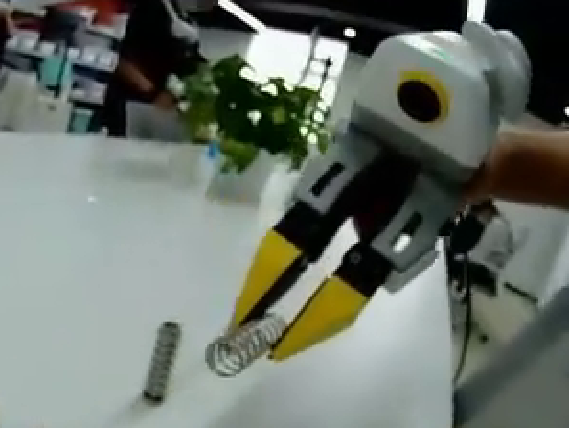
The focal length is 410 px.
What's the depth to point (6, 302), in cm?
26.7cm

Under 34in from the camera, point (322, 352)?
yes

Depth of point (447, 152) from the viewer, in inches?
7.7in

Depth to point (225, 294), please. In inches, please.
16.8in

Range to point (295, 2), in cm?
457.4cm

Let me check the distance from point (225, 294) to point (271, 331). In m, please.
0.258m

